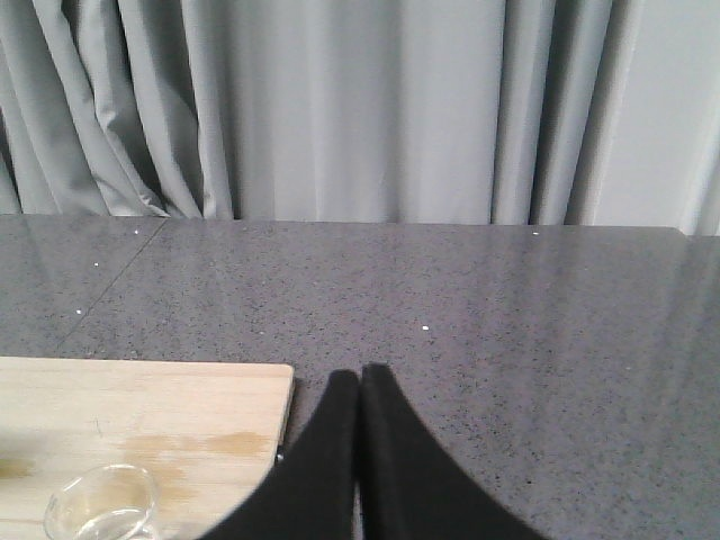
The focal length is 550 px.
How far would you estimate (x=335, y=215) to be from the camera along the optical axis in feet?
2.44

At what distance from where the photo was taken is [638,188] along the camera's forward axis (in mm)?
710

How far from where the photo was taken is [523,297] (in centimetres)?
57.6

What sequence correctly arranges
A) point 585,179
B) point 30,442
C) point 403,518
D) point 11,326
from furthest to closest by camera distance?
point 585,179 > point 11,326 > point 30,442 > point 403,518

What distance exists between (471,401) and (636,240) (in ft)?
1.27

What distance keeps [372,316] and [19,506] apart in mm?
314

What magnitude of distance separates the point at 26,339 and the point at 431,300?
381 mm

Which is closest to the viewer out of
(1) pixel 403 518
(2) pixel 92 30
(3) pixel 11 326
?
(1) pixel 403 518

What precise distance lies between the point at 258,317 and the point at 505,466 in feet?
0.88

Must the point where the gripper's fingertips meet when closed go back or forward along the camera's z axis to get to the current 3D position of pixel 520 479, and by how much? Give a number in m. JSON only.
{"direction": "forward", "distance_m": 0.254}

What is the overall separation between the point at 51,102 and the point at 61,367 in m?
0.39

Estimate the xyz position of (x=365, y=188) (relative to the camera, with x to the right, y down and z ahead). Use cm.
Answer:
(0.1, -9.2, 72.4)

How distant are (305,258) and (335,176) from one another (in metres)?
0.13

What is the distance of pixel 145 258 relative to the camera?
0.65 metres

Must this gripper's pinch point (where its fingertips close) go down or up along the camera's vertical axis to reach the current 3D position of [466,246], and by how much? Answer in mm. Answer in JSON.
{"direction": "up", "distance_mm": 46}

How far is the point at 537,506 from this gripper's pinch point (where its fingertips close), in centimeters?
28.8

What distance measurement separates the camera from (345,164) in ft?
2.33

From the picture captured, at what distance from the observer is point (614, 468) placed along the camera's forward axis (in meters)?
0.38

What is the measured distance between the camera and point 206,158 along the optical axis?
0.70 m

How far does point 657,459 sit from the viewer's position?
387 mm

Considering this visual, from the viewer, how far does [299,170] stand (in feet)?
2.41

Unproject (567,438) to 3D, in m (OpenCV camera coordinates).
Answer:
(0.148, 0.131, 0.404)

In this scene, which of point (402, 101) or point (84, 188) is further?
point (84, 188)

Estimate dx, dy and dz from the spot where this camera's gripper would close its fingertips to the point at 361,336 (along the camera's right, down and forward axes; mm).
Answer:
(-3, 41, 394)

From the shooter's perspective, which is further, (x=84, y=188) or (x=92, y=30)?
(x=84, y=188)

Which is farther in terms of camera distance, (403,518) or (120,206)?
(120,206)

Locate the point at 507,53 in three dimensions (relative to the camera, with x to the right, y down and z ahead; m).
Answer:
(0.168, -0.239, 0.647)
